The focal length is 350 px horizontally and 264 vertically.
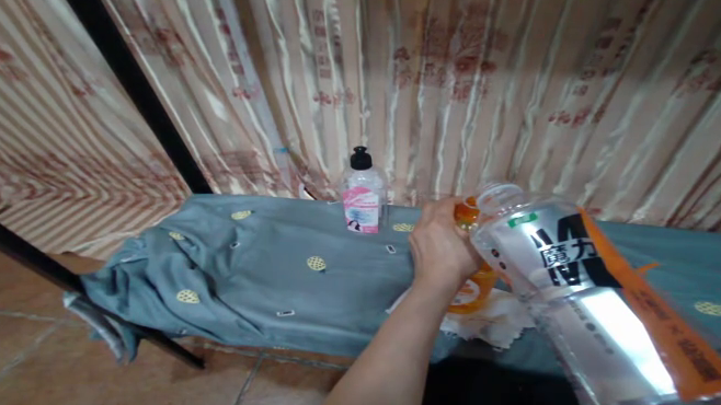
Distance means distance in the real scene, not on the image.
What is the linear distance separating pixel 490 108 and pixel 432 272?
673 millimetres

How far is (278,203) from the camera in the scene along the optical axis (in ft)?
2.287

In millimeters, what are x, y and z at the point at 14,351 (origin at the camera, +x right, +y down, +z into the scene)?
(-920, 525, 893)

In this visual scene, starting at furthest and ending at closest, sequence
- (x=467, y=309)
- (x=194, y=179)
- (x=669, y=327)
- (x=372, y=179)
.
(x=194, y=179) > (x=372, y=179) > (x=467, y=309) > (x=669, y=327)

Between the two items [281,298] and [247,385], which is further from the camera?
[247,385]

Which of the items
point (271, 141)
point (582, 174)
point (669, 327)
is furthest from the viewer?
point (271, 141)

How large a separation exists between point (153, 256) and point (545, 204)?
1.721 feet

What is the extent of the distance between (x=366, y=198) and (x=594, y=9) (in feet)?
2.085

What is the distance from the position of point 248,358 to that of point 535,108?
1.031 meters

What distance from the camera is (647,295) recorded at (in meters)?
0.184

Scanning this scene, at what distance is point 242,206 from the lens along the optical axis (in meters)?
0.702

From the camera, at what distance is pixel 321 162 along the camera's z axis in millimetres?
1030

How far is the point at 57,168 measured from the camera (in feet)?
4.811

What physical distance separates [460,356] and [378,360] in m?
0.201

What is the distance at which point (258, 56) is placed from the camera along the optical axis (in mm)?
881

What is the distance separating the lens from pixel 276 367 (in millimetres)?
795

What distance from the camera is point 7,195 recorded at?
1714mm

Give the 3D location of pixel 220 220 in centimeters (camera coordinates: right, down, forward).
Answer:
(-25.0, 4.4, 62.9)

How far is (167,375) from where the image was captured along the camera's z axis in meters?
0.800

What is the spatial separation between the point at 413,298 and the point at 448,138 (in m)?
0.711

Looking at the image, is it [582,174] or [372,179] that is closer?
[372,179]

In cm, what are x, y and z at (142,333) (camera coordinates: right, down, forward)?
(-43.0, 34.2, 66.1)

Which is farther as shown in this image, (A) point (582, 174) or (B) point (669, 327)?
(A) point (582, 174)
